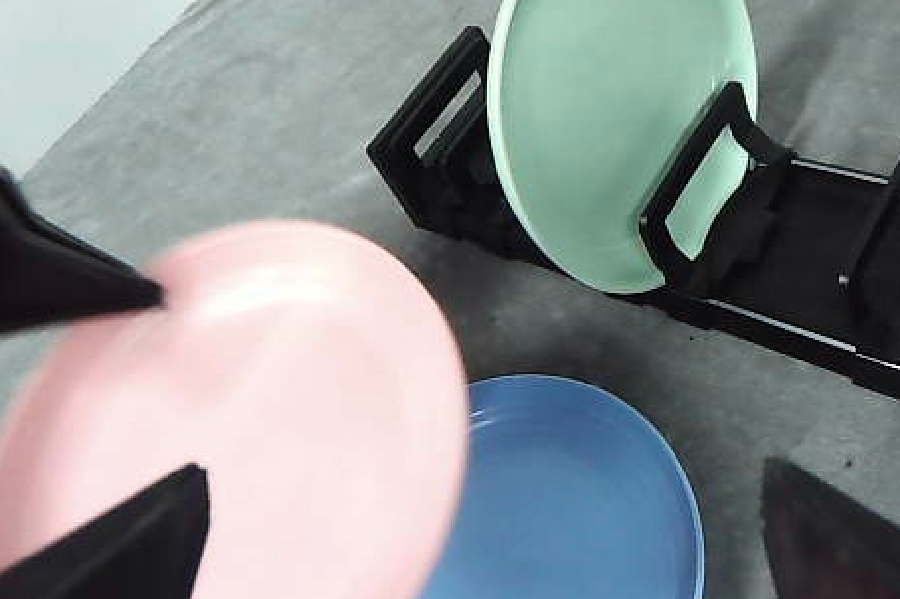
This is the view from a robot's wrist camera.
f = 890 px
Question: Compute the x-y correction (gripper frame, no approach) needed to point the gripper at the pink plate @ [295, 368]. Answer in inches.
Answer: It's 3.2 inches left and 4.0 inches down in the gripper's frame.

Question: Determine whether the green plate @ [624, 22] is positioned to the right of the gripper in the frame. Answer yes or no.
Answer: Yes

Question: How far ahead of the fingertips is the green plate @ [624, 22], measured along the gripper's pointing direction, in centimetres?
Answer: Close to 37.8 centimetres.

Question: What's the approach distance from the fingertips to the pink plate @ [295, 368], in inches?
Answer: 9.2 inches ahead.

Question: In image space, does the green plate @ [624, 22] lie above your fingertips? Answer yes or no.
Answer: Yes.

